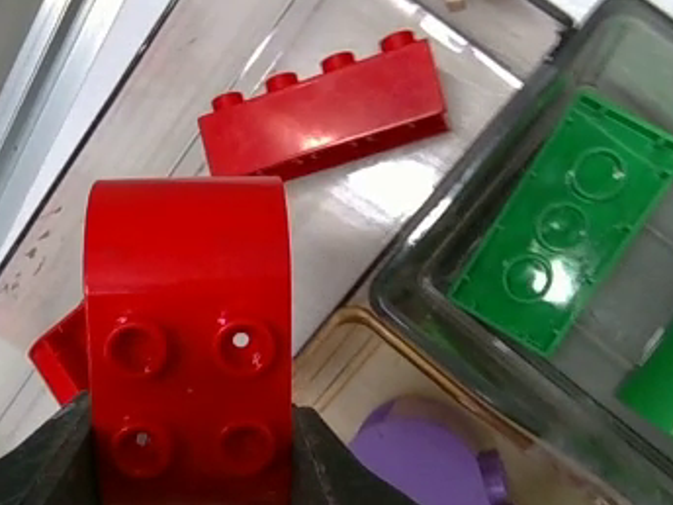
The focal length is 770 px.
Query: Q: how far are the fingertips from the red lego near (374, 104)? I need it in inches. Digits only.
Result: 3.8
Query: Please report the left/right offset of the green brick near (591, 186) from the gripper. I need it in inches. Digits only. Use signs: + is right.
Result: +3.9
